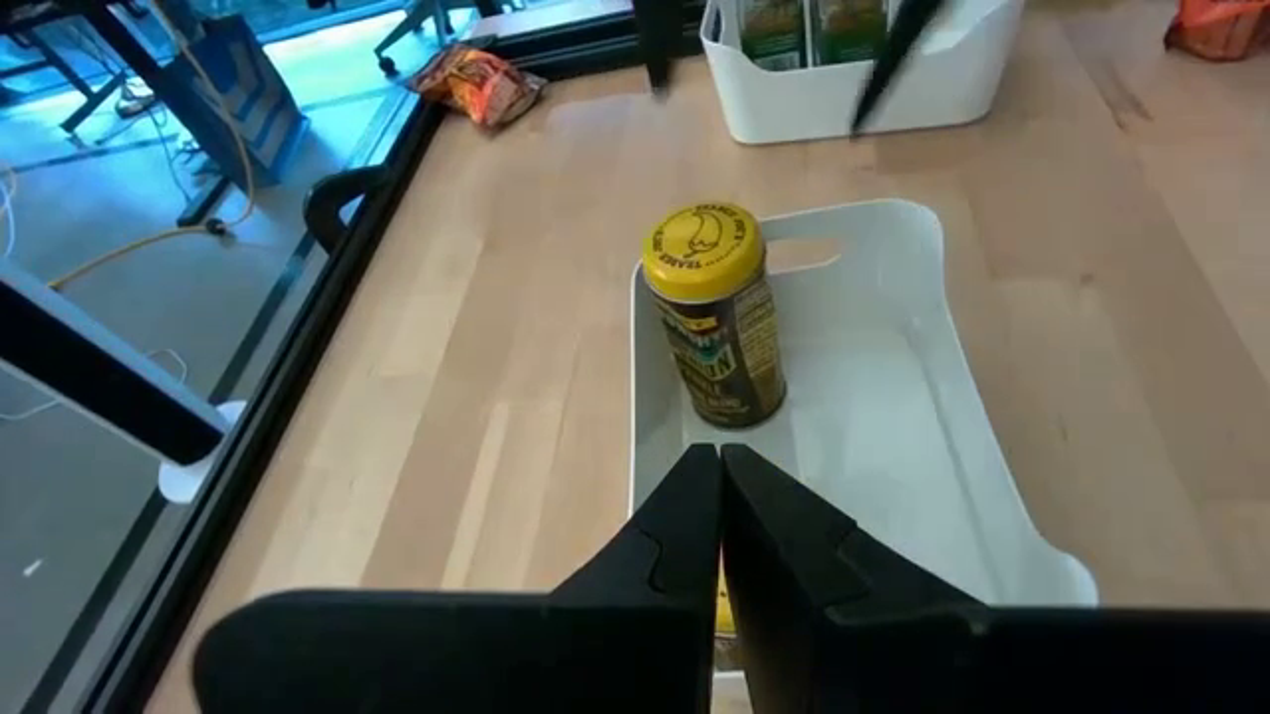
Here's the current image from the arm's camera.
**Looking at the picture, what's the actual width of the yellow-lidded jar at pixel (703, 246)?
A. 47 mm B. 216 mm C. 101 mm**
A. 47 mm

